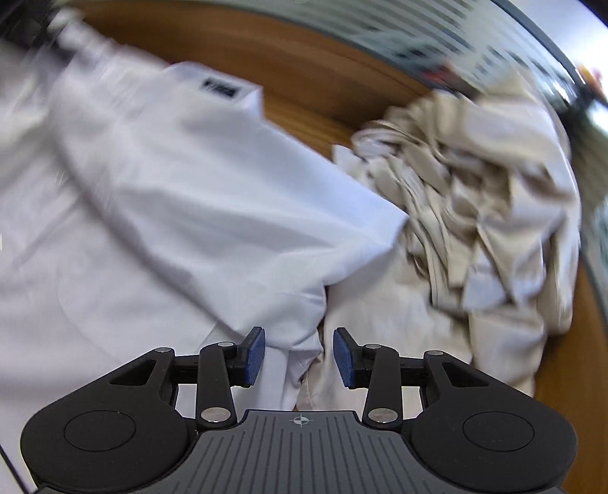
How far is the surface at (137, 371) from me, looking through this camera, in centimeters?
It's about 7.2 centimeters away.
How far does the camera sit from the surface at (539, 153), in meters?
The camera is 0.206 meters from the surface at (539, 153).
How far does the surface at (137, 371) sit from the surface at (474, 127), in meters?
Looks like 0.337 meters.
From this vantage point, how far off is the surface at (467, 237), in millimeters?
That's 263 millimeters.
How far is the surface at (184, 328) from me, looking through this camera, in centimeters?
I'd estimate 16.5 centimeters.
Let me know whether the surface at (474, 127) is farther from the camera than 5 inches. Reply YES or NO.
YES.
